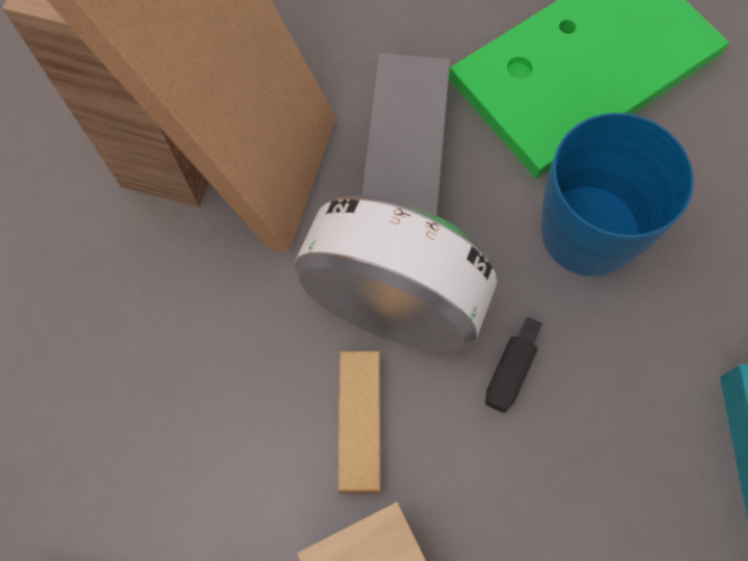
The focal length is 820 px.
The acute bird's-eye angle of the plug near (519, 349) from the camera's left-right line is 64°.
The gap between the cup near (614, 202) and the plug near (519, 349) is 0.033 m.
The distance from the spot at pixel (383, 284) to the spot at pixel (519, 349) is 0.092 m.
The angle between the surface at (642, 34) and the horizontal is 0°.
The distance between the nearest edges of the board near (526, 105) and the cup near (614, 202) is 0.013 m.
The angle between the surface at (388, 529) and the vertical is 90°.
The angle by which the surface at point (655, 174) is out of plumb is 5°.
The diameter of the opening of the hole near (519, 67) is 0.014 m.
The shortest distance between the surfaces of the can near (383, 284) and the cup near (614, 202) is 0.038 m.
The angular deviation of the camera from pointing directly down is 20°.
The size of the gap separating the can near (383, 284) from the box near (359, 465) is 0.009 m.
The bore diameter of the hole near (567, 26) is 0.009 m.
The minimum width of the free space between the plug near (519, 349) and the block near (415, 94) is 0.060 m.
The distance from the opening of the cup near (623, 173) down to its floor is 0.059 m.
